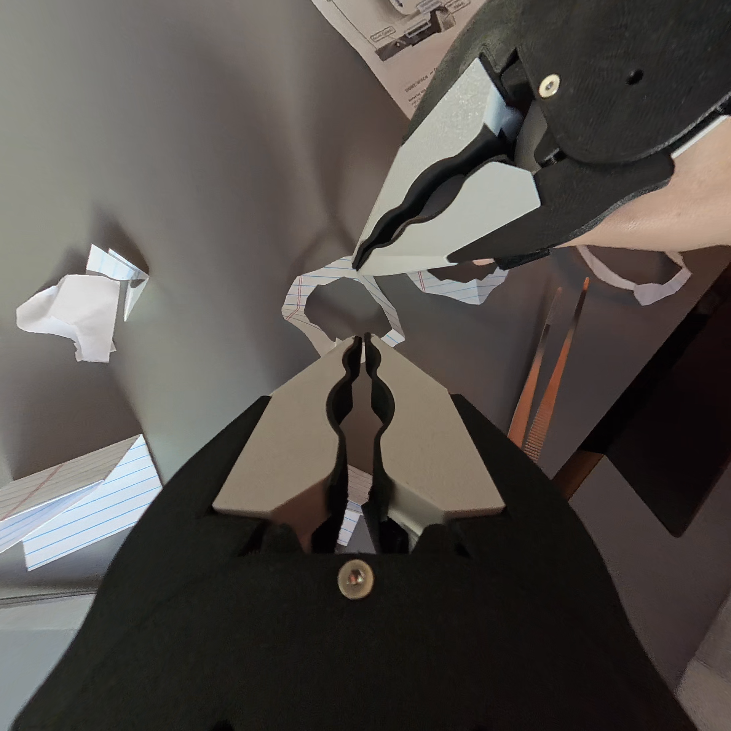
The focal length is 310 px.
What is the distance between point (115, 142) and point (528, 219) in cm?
24.5

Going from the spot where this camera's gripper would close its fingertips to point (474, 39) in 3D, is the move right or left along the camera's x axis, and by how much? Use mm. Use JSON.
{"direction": "right", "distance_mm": 42}

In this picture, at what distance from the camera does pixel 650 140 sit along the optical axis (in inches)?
3.48

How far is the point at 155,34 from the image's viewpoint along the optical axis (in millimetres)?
203

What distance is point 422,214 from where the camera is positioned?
0.17m

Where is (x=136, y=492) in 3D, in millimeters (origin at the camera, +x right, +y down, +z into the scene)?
(-128, 71, 172)

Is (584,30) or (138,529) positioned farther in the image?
(584,30)

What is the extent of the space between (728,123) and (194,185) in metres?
0.25

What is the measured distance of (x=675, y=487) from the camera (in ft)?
0.83

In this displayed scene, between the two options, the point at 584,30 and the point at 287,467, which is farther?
the point at 584,30

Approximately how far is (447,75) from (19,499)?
0.26 metres

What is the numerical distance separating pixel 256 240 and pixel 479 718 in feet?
0.74

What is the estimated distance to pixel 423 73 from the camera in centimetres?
24.5

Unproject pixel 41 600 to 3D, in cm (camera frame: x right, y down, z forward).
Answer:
(-16.7, 12.2, 15.8)

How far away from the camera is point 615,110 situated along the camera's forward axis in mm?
92

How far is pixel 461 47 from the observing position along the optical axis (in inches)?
4.72

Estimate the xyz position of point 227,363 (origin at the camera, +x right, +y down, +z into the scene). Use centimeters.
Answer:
(-8.6, -0.1, 19.2)

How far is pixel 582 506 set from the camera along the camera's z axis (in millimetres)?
233

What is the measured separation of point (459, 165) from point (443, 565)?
0.15 meters

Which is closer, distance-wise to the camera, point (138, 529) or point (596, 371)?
point (138, 529)

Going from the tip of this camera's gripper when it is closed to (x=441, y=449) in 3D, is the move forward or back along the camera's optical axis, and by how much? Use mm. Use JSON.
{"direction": "back", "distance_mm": 75}

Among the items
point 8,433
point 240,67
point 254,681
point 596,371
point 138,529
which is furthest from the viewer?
point 596,371

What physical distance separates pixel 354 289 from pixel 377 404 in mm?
125

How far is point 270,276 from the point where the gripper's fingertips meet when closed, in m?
0.09

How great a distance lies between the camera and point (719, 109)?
8.6 cm

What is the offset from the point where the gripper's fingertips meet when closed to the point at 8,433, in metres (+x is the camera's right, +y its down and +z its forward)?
(-0.191, 0.051, 0.012)

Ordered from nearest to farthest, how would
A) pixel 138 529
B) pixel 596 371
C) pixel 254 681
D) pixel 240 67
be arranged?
pixel 254 681 < pixel 138 529 < pixel 240 67 < pixel 596 371
